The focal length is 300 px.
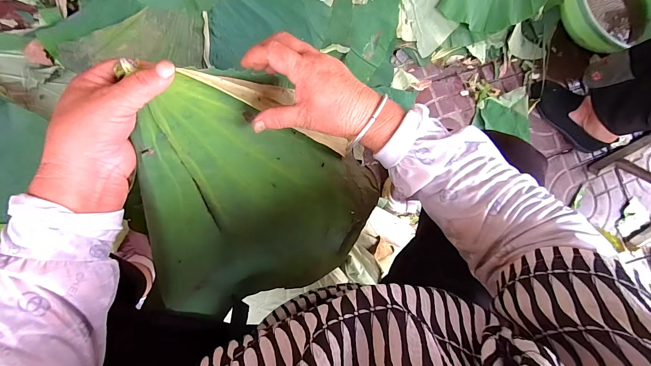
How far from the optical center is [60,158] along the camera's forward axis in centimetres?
21.4

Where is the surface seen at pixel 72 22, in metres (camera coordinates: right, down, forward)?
(-0.522, -0.332, 0.619)

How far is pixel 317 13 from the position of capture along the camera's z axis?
653mm

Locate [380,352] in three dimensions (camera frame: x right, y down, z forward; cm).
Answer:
(3.5, 10.8, 19.0)

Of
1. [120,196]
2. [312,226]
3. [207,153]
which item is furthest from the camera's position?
[312,226]

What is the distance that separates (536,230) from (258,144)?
26.3 cm

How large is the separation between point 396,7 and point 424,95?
8.82 inches

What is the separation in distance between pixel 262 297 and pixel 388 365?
1.650 feet

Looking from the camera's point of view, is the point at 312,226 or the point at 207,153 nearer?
the point at 207,153

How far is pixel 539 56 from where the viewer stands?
84.2 cm

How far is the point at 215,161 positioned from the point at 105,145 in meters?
0.087

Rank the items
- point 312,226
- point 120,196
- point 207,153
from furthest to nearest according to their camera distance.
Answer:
point 312,226 → point 207,153 → point 120,196

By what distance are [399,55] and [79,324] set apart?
0.807m

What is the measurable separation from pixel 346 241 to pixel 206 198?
0.625 feet

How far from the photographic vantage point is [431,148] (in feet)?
0.880

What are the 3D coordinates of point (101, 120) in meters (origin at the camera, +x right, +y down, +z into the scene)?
(-0.162, -0.045, 0.218)

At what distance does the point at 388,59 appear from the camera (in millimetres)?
776

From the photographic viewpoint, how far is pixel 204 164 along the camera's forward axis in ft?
0.933

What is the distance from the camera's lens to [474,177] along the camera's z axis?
0.264 m

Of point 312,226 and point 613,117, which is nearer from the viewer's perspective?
point 312,226

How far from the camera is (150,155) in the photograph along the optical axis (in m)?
0.264

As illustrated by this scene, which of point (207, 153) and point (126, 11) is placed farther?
point (126, 11)

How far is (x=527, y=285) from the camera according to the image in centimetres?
22.8
